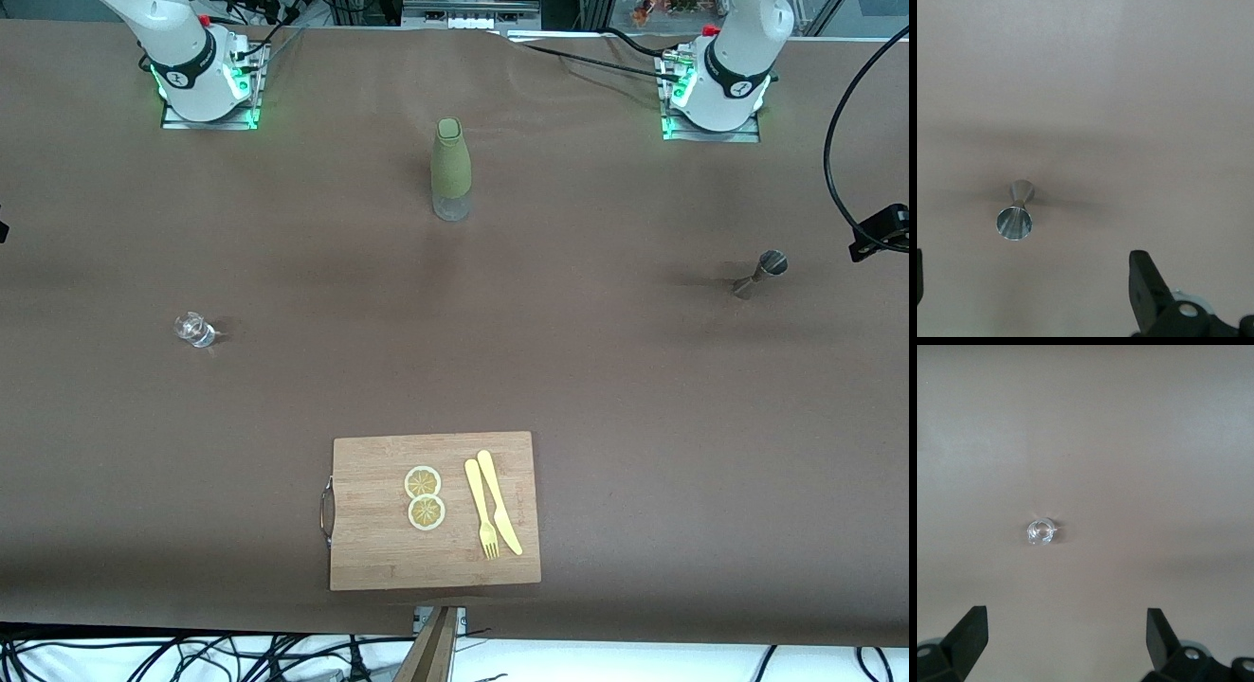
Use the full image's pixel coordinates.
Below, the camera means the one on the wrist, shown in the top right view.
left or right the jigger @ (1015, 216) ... left
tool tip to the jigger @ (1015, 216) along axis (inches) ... 11.4
